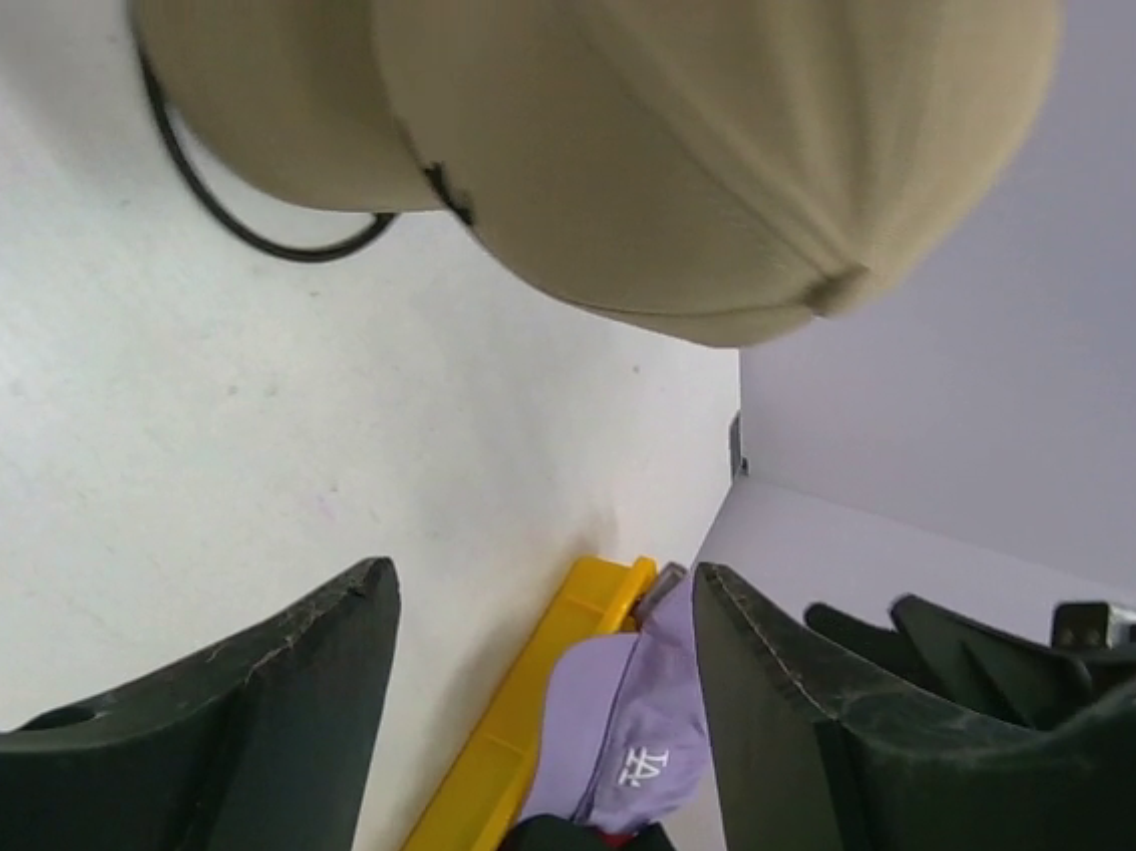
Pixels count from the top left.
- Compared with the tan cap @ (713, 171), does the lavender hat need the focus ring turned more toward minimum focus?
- no
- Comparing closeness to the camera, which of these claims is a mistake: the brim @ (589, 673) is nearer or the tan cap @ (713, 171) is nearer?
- the brim is nearer
